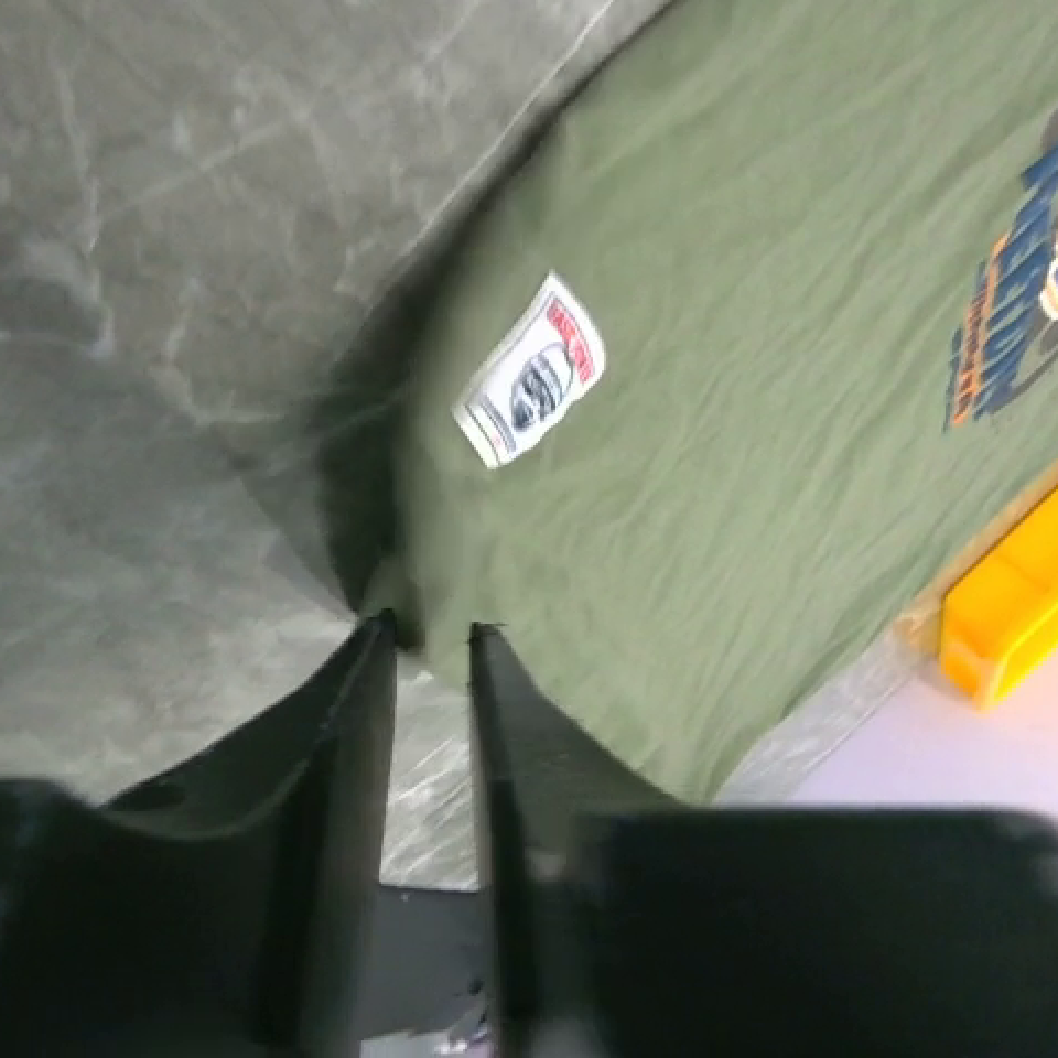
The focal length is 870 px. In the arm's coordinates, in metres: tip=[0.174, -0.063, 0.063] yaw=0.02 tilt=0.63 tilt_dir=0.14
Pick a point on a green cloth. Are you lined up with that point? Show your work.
Green cloth: at (790, 192)
Going straight down, the gripper lands at: (277, 454)
Gap right in the image ~ 0.150 m
Gap up in the image ~ 0.019 m
Image right, in the arm's axes = (cos(yaw), sin(yaw)) = (cos(0.02), sin(0.02)) = (1.000, 0.020)
Image up, in the arm's axes = (-sin(yaw), cos(yaw)) = (-0.020, 1.000)
Move = gap right * image right + gap up * image up = 0.150 * (1.000, 0.020) + 0.019 * (-0.020, 1.000) = (0.150, 0.022) m
New position = tip + move = (0.174, -0.063) + (0.150, 0.022) = (0.324, -0.041) m
Distance to move = sqrt(0.150**2 + 0.022**2) = 0.152 m
Lined up (within 0.02 m)? 0.152 >= 0.02, so no
